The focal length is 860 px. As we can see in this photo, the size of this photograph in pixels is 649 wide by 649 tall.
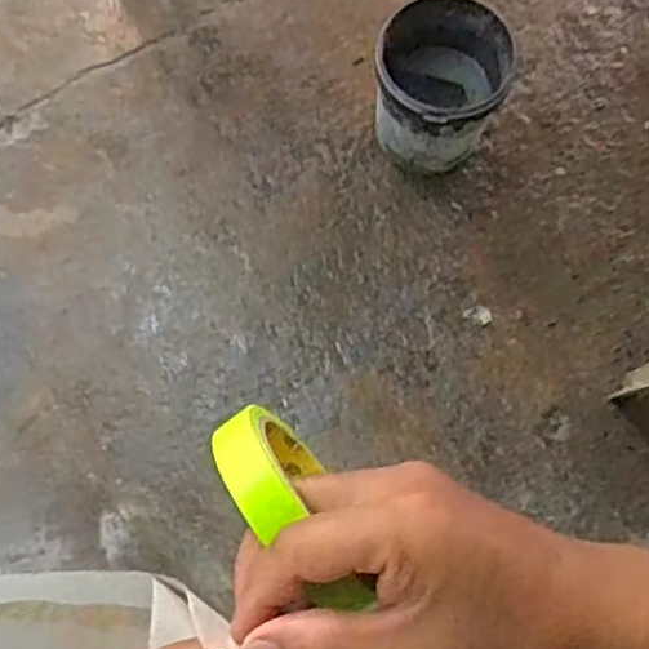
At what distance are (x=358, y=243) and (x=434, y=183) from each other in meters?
0.190

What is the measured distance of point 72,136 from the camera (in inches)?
65.91

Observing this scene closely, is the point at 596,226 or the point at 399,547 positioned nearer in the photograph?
the point at 399,547

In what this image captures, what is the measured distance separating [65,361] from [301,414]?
17.20 inches

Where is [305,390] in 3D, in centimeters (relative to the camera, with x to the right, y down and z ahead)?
(-3.5, 11.8, 151.8)

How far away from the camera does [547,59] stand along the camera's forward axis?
1750 mm

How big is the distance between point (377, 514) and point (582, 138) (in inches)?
60.48

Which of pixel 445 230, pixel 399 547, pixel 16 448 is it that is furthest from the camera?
pixel 445 230

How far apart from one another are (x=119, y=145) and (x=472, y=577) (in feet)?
4.998

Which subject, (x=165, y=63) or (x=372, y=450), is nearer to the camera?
(x=372, y=450)

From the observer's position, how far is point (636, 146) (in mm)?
1705

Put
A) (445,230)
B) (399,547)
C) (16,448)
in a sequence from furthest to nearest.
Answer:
(445,230)
(16,448)
(399,547)

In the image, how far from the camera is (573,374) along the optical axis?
1533 millimetres

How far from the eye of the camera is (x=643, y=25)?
1809 mm

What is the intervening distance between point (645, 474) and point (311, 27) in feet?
3.532

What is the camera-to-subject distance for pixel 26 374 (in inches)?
59.77

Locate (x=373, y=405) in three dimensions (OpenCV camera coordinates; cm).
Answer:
(8.7, 14.5, 151.5)

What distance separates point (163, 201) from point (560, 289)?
76.3 centimetres

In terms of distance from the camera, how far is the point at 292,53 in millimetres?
1755

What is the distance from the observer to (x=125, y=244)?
63.08 inches

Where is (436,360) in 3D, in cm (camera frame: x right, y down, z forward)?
(20.1, 6.6, 154.3)

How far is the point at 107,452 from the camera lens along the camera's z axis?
4.868 feet

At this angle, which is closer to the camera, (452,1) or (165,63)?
(452,1)
